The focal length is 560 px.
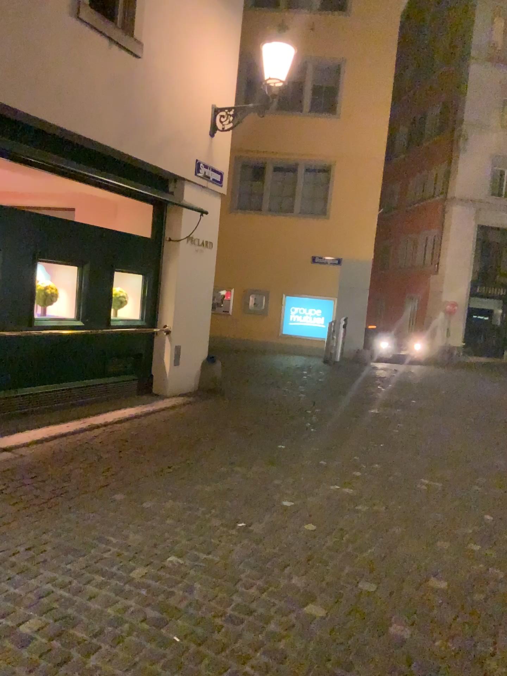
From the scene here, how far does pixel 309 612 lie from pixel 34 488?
7.72 feet

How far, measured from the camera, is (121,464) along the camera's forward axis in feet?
15.9

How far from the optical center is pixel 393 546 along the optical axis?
11.7ft

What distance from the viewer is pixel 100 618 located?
101 inches

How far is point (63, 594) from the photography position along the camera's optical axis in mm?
2746

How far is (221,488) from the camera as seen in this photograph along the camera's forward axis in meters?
4.39

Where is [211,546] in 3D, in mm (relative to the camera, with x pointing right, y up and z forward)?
(-246, -1289, 3350)

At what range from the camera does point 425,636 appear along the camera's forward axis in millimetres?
2652

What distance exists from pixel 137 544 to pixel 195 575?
51 centimetres

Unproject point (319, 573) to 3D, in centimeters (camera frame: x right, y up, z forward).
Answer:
(37, -135, 313)

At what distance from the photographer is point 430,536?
378cm

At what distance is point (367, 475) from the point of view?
4848mm

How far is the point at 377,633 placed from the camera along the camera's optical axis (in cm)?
263

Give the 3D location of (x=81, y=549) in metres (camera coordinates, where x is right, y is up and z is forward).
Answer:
(-0.98, -1.26, 3.22)
